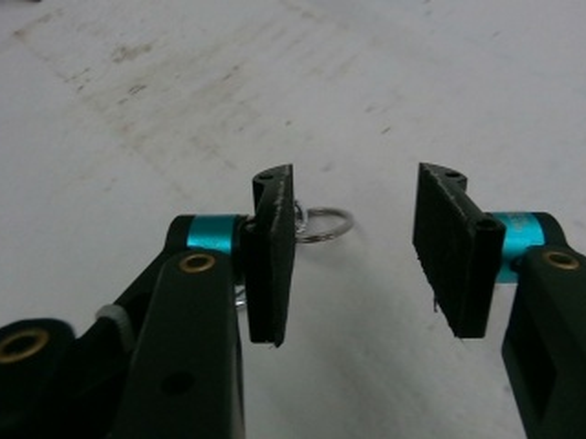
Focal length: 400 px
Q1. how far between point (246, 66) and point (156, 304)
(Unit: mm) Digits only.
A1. 166

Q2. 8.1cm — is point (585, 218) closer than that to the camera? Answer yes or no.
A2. No.

